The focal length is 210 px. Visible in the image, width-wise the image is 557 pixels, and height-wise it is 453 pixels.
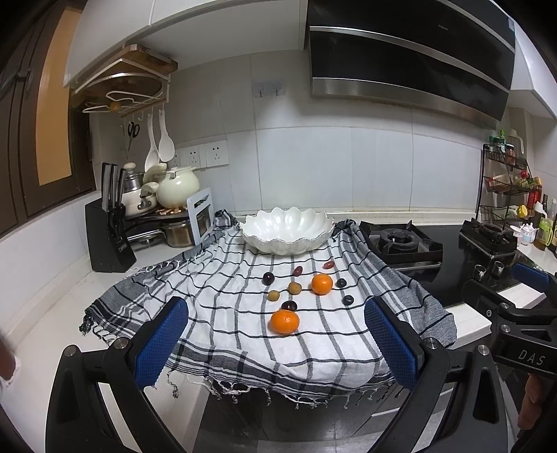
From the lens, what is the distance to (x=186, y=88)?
61.6 centimetres

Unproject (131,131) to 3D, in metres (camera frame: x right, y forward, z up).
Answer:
(-0.535, 0.588, 0.389)

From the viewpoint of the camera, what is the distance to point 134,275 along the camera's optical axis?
1.677 ft

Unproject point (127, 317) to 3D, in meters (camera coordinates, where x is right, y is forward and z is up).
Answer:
(-0.321, 0.357, -0.175)

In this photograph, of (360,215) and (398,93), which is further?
(360,215)

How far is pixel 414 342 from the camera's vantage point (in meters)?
0.067

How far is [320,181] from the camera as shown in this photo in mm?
736

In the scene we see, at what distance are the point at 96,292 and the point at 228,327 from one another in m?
0.431

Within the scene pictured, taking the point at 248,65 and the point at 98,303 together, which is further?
the point at 248,65

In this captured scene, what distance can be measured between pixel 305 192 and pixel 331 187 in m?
0.098

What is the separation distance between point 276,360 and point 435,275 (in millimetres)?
421

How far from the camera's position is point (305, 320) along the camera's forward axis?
1.174ft

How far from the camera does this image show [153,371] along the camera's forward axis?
6.6cm

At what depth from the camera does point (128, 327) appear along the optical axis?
33.2 centimetres

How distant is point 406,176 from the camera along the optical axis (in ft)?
2.265

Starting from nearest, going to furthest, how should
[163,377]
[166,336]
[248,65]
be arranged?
[166,336]
[163,377]
[248,65]

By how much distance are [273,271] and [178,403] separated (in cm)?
36.8
